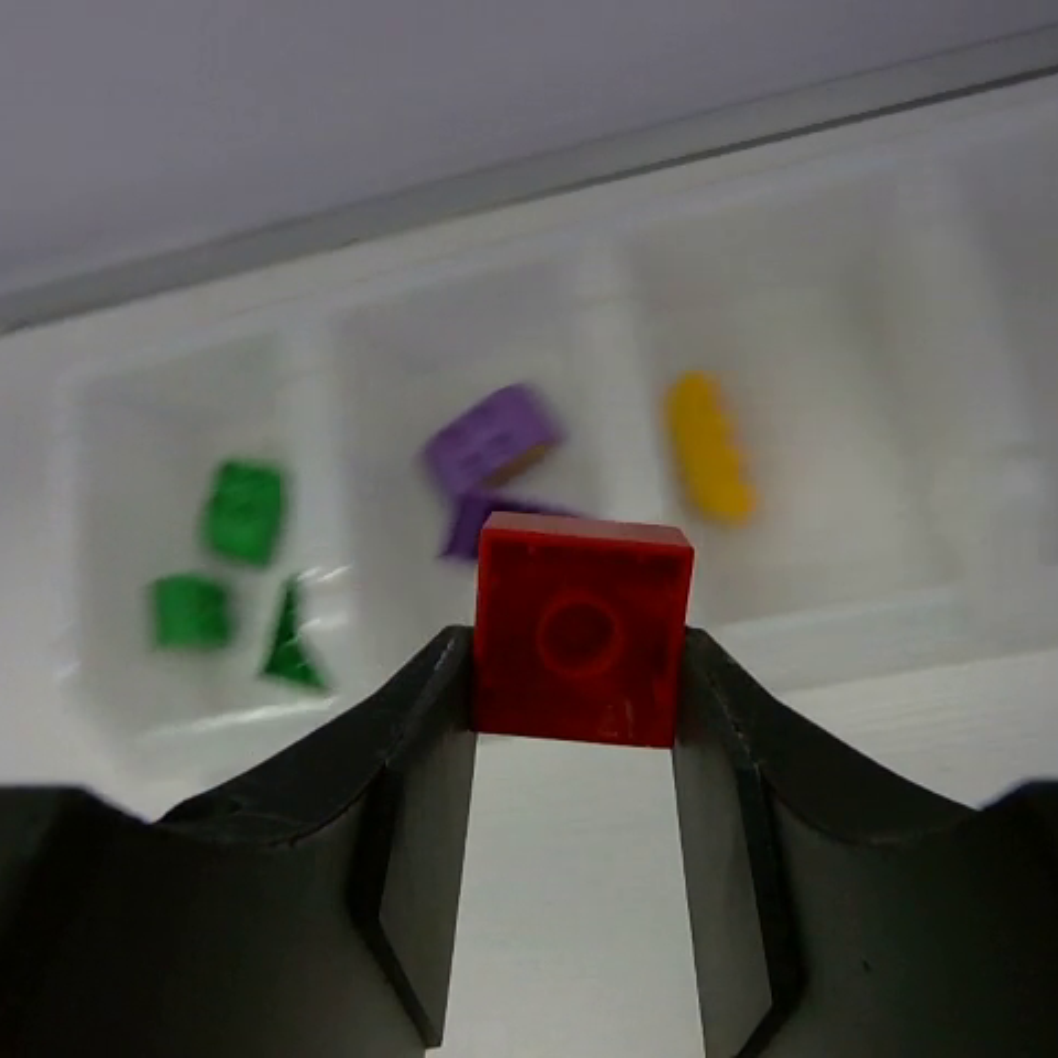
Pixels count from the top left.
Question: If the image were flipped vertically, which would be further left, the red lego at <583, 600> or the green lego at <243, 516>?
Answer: The green lego.

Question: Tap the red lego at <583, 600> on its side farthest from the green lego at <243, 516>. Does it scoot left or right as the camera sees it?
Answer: Left.

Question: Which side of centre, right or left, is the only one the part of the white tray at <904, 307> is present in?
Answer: Right.

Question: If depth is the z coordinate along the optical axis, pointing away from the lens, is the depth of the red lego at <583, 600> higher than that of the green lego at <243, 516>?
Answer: No.

